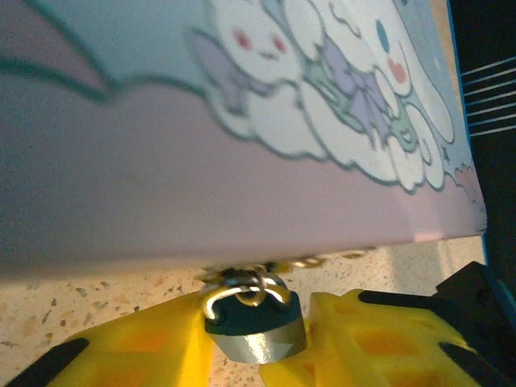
Along the camera's viewing axis, the padlock is 7.6cm out.
To fit around the padlock, the fingers should spread 2.6cm.
